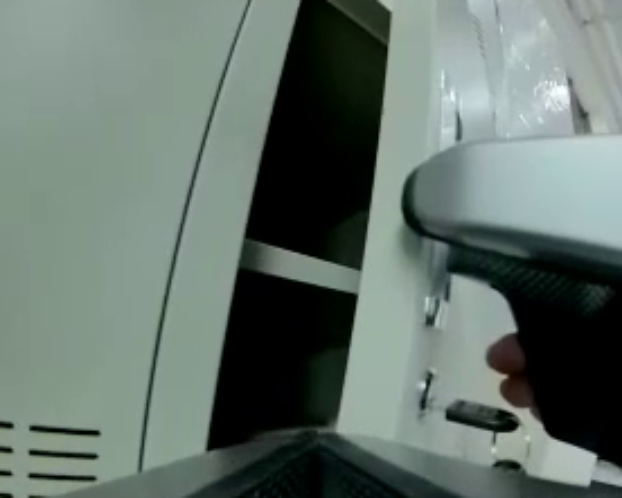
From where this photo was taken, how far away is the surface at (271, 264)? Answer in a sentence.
The surface at (271, 264) lies at roughly 6.9 in from the camera.

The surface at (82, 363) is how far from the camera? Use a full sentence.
The distance between the camera and the surface at (82, 363) comes out to 4.7 in.

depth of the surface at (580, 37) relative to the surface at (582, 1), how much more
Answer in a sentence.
Behind the surface at (582, 1), at a greater camera distance, sits the surface at (580, 37), by 16.9 in.

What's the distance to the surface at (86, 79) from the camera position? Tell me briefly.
The surface at (86, 79) sits 4.9 in from the camera.

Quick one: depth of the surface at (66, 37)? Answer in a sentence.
The distance between the lens and the surface at (66, 37) is 4.7 in.

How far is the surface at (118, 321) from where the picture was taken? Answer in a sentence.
The surface at (118, 321) has a depth from the camera of 5.1 in.

